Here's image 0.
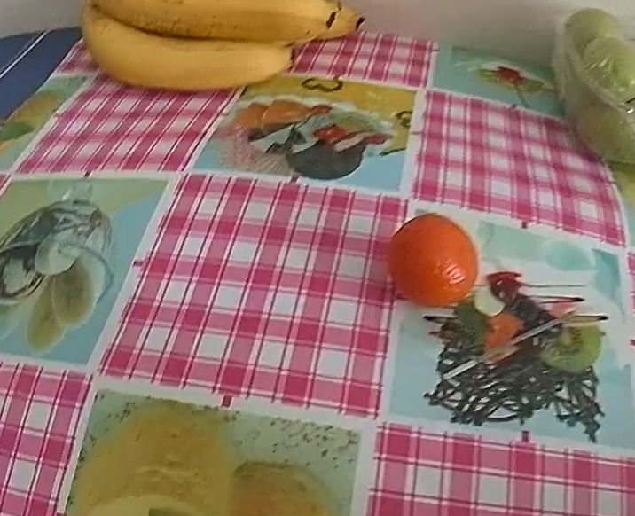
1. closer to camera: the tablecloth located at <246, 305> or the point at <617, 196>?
The tablecloth located at <246, 305>.
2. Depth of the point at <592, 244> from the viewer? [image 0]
10.7 inches.
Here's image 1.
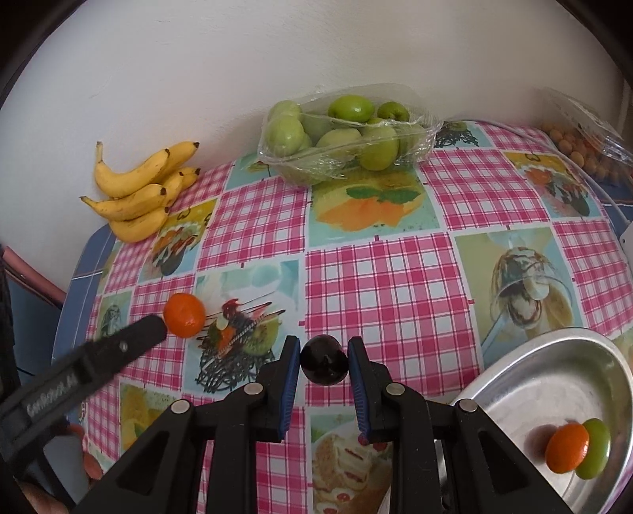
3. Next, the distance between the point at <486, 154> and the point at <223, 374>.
14.3 inches.
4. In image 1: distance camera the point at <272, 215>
9.6 inches.
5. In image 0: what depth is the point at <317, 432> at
8.0 inches.
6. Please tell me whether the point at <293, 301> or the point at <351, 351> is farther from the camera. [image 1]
The point at <293, 301>.
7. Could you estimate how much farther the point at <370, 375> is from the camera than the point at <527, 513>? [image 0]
1.6 inches.
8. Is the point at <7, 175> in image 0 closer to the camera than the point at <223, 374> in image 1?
No.
